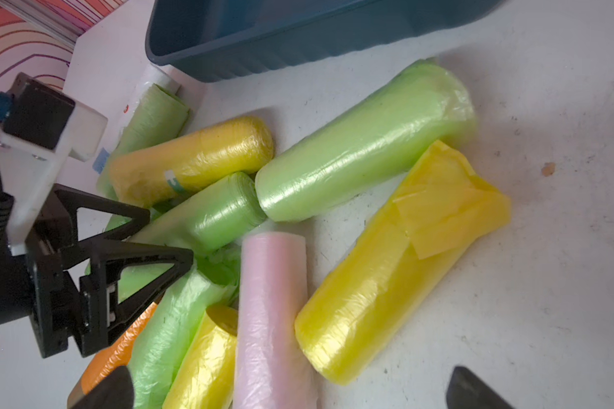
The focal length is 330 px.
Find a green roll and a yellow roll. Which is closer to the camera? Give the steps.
Green roll: pixel (369, 145), depth ≈ 21.8 cm
Yellow roll: pixel (445, 207), depth ≈ 17.9 cm
Depths: 17.9 < 21.8
Closer: yellow roll
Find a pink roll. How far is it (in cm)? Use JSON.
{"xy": [277, 378], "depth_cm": 21.4}
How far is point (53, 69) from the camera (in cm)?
74.7
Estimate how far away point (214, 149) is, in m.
0.300
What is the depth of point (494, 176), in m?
0.204
